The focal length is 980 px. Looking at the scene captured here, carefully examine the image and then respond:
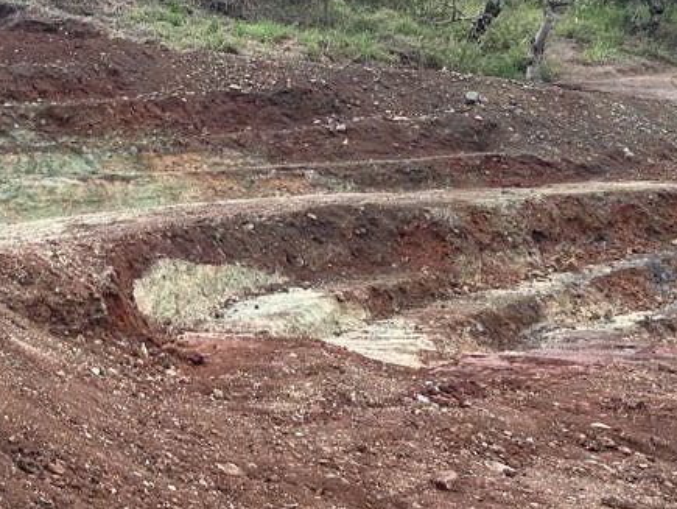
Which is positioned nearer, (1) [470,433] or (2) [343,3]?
(1) [470,433]

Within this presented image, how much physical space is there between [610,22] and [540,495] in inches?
1133

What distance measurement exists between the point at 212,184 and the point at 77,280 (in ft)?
18.7

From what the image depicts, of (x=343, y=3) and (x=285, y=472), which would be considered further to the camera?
(x=343, y=3)

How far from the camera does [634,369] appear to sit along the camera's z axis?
29.1 feet

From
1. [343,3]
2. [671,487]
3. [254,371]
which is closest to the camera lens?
[671,487]

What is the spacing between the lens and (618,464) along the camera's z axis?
259 inches

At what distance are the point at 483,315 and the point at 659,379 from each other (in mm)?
2304

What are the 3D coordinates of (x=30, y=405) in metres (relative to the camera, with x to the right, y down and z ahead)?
(-1.60, 0.79, 5.00)

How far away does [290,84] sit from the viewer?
16.5m

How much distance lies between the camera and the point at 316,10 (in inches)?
918

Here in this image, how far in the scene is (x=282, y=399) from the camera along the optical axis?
277 inches

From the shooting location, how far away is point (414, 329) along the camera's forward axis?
1004cm

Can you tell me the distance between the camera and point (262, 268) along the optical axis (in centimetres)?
1104

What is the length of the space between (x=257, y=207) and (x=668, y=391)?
17.6 ft

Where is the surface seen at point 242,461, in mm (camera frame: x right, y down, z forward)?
(-550, 1138, 5576)

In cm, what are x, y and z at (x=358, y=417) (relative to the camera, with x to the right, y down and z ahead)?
(11, 106, 676)

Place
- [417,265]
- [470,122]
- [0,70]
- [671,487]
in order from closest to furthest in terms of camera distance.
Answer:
[671,487] < [417,265] < [0,70] < [470,122]

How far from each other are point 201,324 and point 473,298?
3.36 meters

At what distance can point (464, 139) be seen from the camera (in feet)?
54.6

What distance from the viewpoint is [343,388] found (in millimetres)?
7319

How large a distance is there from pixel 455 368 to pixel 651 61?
23450 mm
